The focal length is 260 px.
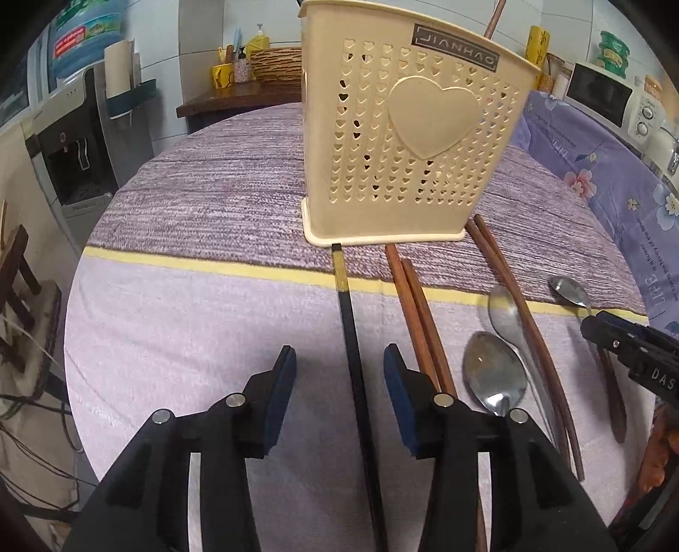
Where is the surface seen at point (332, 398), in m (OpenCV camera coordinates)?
(-0.004, 0.054, 0.116)

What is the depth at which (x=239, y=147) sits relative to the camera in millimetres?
284

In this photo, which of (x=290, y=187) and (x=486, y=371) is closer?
(x=486, y=371)

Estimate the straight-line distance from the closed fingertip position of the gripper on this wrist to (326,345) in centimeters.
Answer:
0.8

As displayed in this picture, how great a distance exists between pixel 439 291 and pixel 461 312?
0.021 m

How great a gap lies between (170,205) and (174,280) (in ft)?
0.324

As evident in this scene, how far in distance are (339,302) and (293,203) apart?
106 mm

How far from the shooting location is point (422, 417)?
0.069 meters

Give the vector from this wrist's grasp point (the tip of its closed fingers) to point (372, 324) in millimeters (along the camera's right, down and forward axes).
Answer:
(18, -13, 14)

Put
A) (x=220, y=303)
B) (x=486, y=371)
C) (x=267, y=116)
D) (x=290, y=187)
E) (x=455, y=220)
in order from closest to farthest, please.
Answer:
(x=486, y=371) < (x=220, y=303) < (x=455, y=220) < (x=290, y=187) < (x=267, y=116)

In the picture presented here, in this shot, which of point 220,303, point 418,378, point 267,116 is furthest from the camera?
point 267,116

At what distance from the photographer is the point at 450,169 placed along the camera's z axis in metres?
0.144

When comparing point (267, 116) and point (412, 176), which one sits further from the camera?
point (267, 116)

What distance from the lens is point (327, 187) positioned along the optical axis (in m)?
0.144

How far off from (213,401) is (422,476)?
107 mm

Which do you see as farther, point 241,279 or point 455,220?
point 455,220

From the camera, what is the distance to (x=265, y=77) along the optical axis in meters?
0.586

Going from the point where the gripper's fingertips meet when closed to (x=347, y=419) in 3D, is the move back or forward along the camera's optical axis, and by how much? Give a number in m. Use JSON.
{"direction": "back", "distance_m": 0.020}

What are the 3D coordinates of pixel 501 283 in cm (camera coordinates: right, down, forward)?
(12.3, -0.1, 17.2)

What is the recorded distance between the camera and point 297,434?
104 mm

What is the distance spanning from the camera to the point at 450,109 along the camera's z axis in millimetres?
107

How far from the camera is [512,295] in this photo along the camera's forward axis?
159 mm

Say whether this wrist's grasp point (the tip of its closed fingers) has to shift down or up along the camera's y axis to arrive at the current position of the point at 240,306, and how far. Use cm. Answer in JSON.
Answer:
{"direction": "up", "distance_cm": 2.3}

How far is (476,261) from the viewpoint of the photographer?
0.185 metres

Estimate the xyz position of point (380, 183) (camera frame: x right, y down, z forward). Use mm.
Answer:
(25, -62, 149)

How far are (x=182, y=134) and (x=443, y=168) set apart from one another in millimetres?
911

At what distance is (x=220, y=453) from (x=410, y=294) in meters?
0.130
